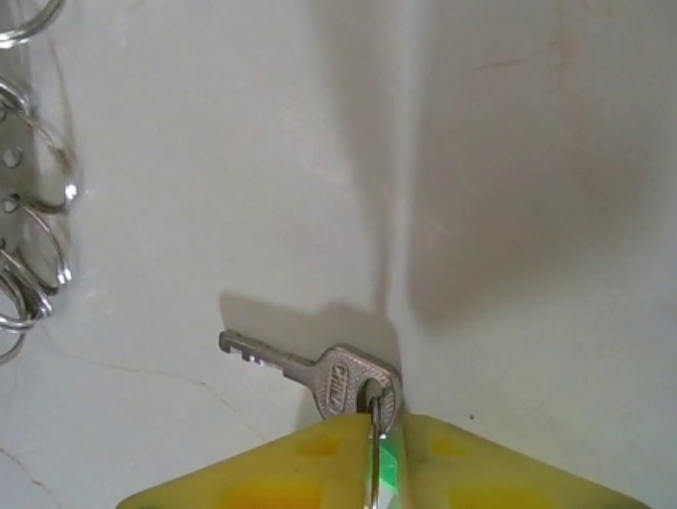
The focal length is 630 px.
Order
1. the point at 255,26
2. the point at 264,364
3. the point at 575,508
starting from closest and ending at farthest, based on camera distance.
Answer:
the point at 575,508, the point at 255,26, the point at 264,364

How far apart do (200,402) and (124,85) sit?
6.2cm

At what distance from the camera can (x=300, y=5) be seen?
0.09m

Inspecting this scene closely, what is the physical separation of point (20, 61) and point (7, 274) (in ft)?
0.15

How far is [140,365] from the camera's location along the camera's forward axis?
134mm

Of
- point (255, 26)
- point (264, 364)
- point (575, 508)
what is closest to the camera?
point (575, 508)

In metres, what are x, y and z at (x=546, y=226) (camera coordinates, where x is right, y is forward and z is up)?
(0.027, 0.081, 0.004)

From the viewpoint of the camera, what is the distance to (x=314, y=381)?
11.0 centimetres

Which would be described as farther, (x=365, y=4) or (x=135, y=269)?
(x=135, y=269)

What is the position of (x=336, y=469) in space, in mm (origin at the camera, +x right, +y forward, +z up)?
(0, 75, -25)

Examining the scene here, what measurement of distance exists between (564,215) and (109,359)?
0.334 feet

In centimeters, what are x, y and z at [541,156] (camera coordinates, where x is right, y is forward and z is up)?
(2.6, 7.8, 1.2)

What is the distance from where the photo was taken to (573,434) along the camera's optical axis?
89mm

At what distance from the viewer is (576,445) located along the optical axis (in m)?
0.09

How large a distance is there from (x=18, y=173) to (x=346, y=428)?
0.09 meters

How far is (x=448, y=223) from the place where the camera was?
88mm

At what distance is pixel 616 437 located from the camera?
0.09 metres

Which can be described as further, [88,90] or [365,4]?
[88,90]

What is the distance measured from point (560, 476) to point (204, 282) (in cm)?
7.0

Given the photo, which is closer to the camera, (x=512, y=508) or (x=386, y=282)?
(x=512, y=508)

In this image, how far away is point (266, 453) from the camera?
0.08m

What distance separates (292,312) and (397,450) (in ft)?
0.11

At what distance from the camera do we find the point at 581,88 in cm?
7.3
